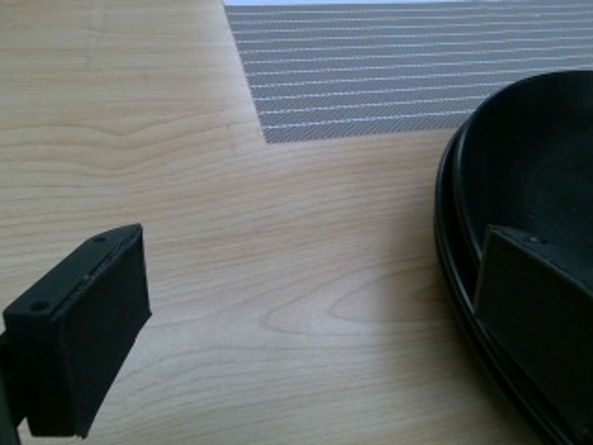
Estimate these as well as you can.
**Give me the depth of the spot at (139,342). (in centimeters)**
roughly 14.9 centimeters

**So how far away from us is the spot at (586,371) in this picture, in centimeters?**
roughly 7.0 centimeters

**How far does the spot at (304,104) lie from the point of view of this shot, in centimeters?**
roughly 24.4 centimeters

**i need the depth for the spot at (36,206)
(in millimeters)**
roughly 178 millimeters

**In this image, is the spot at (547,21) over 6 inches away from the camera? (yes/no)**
yes

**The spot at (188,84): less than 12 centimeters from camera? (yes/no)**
no

